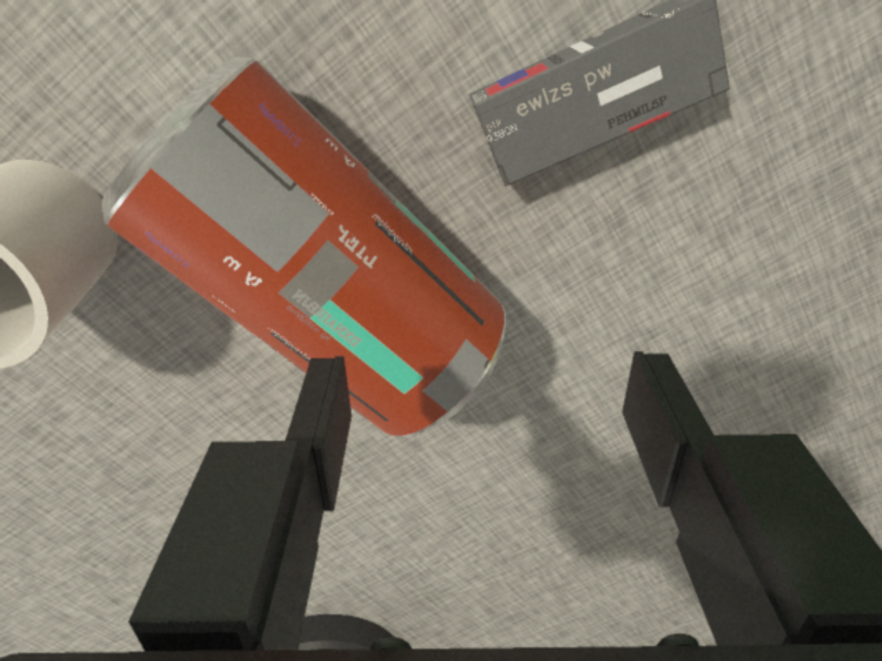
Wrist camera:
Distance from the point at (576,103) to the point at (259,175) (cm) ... 10.4
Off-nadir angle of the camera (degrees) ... 32
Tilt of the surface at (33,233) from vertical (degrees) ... 2
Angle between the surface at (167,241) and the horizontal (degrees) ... 22
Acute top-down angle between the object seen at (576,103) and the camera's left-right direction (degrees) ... 24
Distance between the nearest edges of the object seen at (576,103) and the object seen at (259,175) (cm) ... 2.9
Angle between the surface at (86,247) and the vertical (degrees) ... 2
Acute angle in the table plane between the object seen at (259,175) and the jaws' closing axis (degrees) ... 48
